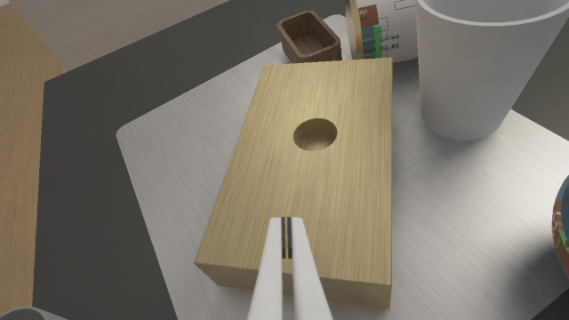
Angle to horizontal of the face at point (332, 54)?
90 degrees

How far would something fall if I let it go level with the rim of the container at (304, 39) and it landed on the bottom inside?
2.6 cm

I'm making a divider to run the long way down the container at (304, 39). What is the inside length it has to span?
7.3 cm

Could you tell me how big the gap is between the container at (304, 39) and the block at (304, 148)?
2.2 cm

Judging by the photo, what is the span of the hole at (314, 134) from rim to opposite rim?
3.2 cm

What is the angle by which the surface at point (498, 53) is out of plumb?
7 degrees

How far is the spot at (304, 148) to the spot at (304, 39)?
18.1 cm

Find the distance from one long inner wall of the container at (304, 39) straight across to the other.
3.6 cm

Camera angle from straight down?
40 degrees

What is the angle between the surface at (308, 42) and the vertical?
90 degrees

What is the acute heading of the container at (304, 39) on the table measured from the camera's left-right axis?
71 degrees

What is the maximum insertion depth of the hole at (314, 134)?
1.6 cm

